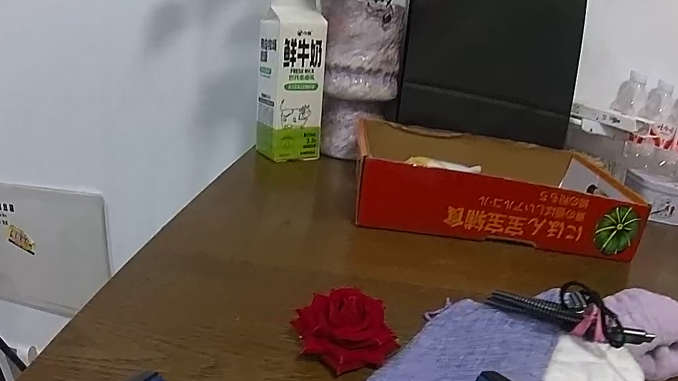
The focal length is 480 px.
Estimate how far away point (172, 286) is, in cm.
35.0
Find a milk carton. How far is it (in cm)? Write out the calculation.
Pixel: (291, 79)
Opposite edges: (258, 77), (324, 81)
Size in pixels = sqrt((324 - 258)**2 + (81 - 77)**2) = 66 px
True size ~ 9.2 cm
Depth = focal length * true size / size in pixels = 480 * 9.2 / 66 = 66.9 cm
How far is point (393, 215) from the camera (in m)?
0.465
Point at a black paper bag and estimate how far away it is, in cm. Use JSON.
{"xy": [489, 53], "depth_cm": 60.9}
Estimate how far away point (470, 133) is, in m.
0.655
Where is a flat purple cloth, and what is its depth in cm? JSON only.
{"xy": [463, 359], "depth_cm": 26.8}
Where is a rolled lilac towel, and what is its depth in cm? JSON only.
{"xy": [662, 332], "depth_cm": 26.5}
